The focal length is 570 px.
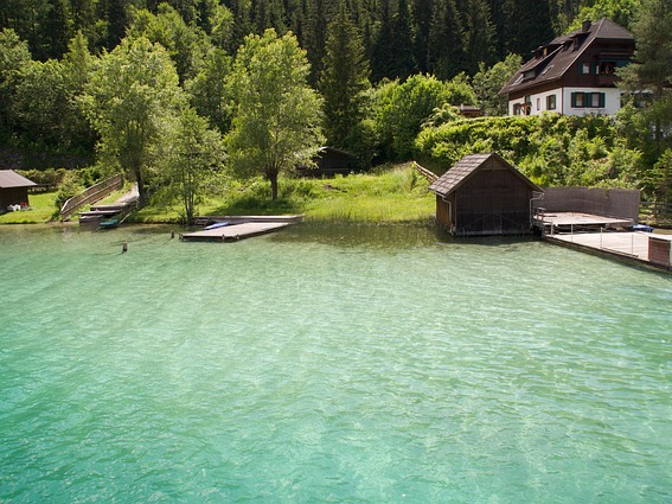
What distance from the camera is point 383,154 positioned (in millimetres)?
66774

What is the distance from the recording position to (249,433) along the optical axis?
37.6 ft

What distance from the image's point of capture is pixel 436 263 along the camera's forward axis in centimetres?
2701

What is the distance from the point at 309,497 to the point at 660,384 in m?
8.71

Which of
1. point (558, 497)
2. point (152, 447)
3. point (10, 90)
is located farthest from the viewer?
point (10, 90)

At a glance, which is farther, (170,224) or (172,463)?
(170,224)

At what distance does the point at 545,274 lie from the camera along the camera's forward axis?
24155mm

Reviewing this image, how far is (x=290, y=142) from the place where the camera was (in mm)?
48967

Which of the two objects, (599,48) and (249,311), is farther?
(599,48)

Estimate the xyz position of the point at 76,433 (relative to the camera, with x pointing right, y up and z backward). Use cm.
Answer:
(-525, -367, -1162)

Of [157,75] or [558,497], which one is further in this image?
[157,75]

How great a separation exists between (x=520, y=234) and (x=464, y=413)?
24.6 meters

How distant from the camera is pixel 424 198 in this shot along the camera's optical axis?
1867 inches

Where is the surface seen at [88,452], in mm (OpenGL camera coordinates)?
(-4686, -3790, -10863)

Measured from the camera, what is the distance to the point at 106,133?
48988mm

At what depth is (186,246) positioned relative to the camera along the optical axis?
3475cm

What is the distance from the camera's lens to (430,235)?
3565 centimetres

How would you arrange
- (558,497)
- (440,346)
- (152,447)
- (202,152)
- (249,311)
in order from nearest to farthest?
1. (558,497)
2. (152,447)
3. (440,346)
4. (249,311)
5. (202,152)

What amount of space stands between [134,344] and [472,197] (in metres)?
23.2

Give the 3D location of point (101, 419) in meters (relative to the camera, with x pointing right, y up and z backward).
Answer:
(-4.99, -3.55, -12.21)

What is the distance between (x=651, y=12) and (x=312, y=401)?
44.7 meters

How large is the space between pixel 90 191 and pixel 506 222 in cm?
3815

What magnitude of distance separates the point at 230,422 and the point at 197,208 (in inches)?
1514
